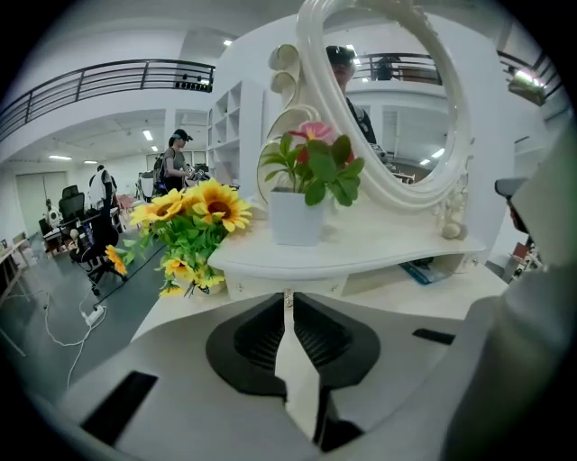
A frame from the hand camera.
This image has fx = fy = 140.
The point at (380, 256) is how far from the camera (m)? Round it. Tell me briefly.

The camera is 0.16 meters from the point at (380, 256).

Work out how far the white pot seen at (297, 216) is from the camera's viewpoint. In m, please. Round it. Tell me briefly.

Looks like 0.15 meters.

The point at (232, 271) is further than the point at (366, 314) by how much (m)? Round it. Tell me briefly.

Just about 0.07 meters.

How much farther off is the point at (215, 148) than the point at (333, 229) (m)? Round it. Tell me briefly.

It's 1.28 meters deeper.

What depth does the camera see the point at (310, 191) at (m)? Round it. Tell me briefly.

That's 0.13 meters.

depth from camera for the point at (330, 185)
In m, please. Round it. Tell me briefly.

Maybe 0.14 meters.

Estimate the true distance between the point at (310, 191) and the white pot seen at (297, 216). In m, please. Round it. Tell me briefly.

Just about 0.03 meters.

